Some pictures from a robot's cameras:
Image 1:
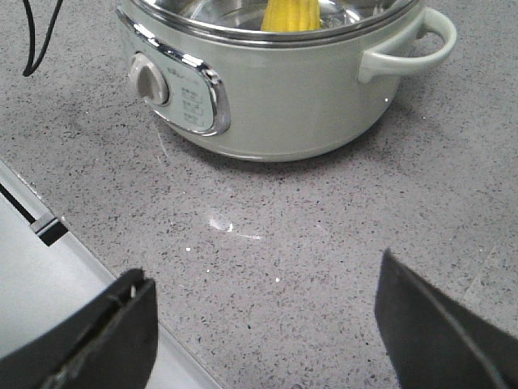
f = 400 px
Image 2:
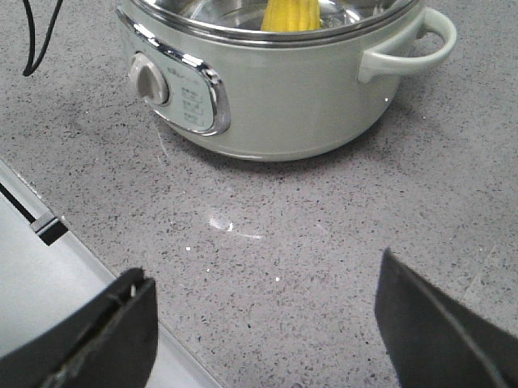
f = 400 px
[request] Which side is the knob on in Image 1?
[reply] left
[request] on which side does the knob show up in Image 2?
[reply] left
